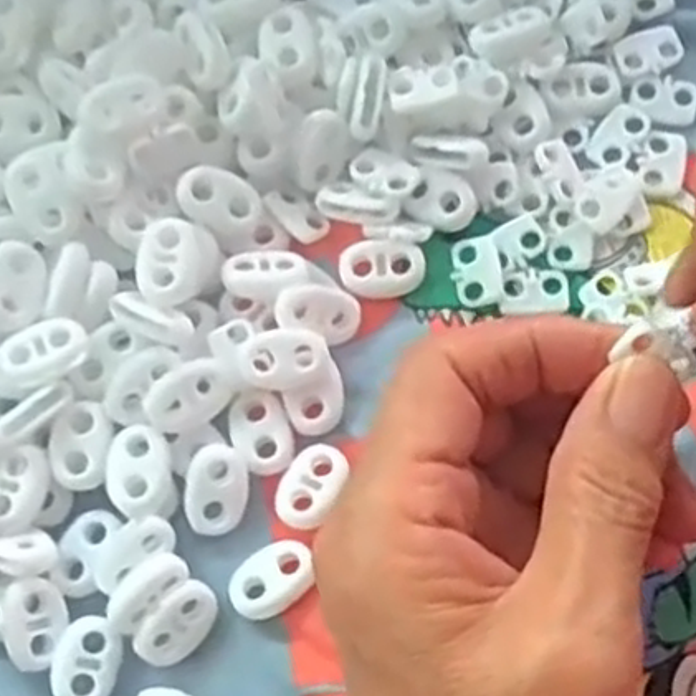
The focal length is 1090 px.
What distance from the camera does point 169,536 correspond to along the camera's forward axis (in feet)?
0.895

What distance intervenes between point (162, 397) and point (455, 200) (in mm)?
92

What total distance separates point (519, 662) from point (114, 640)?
0.118 metres

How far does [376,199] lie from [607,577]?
13.3 centimetres

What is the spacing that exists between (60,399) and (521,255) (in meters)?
0.125

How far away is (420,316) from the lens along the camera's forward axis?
0.957ft

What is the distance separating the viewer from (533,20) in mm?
304

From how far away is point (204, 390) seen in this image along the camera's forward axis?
11.12 inches

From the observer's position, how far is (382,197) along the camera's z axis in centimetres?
29.3

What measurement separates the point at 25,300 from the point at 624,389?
156 mm

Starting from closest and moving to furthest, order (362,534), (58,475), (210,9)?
(362,534), (58,475), (210,9)

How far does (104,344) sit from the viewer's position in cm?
28.4

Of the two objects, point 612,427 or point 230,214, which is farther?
point 230,214

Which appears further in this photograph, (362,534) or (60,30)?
(60,30)

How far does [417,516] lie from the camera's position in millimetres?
206

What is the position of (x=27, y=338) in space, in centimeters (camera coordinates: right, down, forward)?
(-7.9, -0.2, 27.9)

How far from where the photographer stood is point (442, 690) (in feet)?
0.643

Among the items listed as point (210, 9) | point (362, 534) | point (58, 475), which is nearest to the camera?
point (362, 534)

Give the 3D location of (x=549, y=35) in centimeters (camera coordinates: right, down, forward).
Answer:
(5.6, -8.5, 30.5)

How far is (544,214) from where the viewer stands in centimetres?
29.4

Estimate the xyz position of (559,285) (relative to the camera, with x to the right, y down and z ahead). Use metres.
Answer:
(0.056, -0.017, 0.289)

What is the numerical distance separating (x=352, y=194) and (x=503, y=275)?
0.045 m

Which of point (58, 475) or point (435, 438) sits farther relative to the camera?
point (58, 475)
